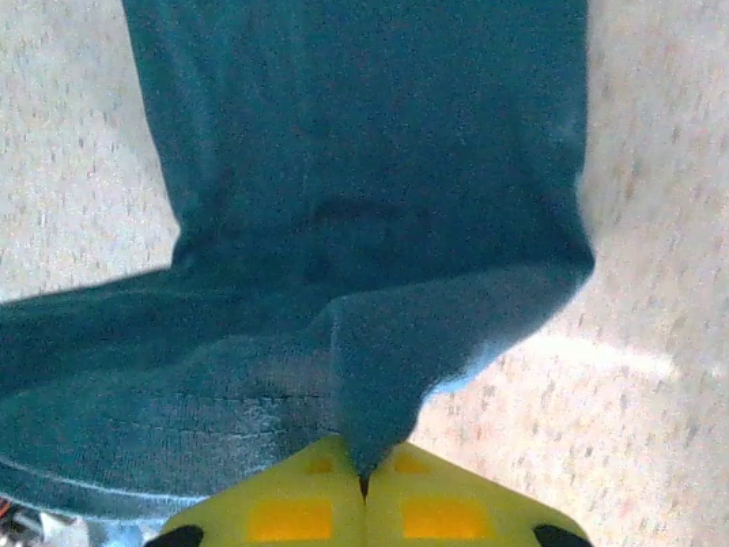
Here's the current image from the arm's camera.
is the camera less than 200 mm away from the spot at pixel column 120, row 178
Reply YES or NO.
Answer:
NO
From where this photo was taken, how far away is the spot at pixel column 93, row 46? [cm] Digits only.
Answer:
27.0
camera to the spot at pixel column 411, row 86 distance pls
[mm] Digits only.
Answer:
206
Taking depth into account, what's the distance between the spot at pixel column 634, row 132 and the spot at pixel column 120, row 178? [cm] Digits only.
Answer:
25.4
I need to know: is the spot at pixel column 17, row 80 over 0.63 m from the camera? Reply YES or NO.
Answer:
NO
